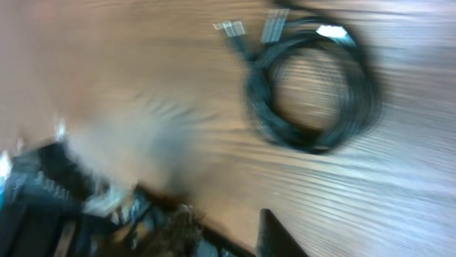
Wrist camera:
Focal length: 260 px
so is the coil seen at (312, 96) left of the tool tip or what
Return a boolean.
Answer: false
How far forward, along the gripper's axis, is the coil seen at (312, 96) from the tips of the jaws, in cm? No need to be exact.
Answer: 16
